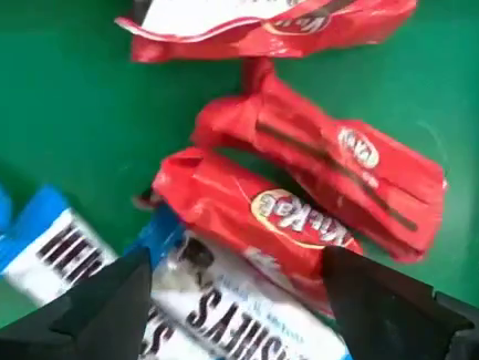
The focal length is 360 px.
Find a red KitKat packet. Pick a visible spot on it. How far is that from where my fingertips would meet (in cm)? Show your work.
Where the fingertips would meet: at (245, 262), depth: about 10.9 cm
Red KitKat packet: at (229, 204), depth: about 10.4 cm
Forward = object depth - fingertip depth = 10.4 - 10.9 = -0.5 cm
Right of the fingertips: about -0.5 cm
Down from the fingertips: about -1.7 cm
Total distance = sqrt(forward^2 + right^2 + down^2) = sqrt((-0.5)^2 + (-0.5)^2 + (-1.7)^2) = 1.8 cm
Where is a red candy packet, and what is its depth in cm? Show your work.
Position in the image: (205, 29)
Edge pixels: (129, 31), (393, 31)
Size in pixels = 393 - 129 = 264 px
True size: about 7.8 cm
Distance = focal length * true size / size in pixels = 360 * 7.8 / 264 = 10.6 cm
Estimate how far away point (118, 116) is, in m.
0.117
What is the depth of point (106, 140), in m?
0.118
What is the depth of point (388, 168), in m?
0.108
